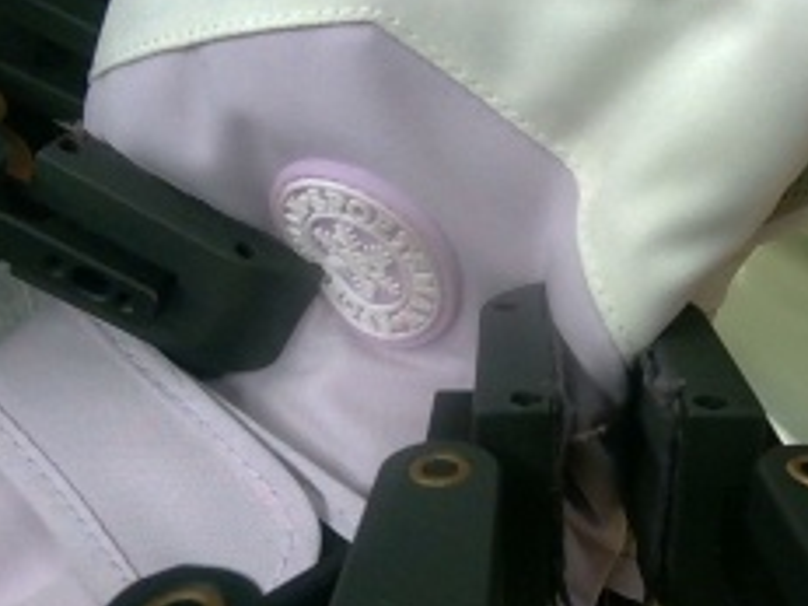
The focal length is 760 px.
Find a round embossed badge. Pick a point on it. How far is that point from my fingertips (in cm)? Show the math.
Where the fingertips would meet: pixel (569, 362), depth ~ 11.2 cm
Round embossed badge: pixel (348, 222), depth ~ 10.2 cm
Forward = object depth - fingertip depth = 10.2 - 11.2 = -1.0 cm
Right of the fingertips ~ -3.0 cm
Down from the fingertips ~ -1.9 cm
Straight-line distance = sqrt(forward**2 + right**2 + down**2) = sqrt((-1.0)**2 + (-3.0)**2 + (-1.9)**2) = 3.7 cm
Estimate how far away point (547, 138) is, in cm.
9.3
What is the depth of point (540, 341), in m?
0.09
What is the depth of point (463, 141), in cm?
9.5
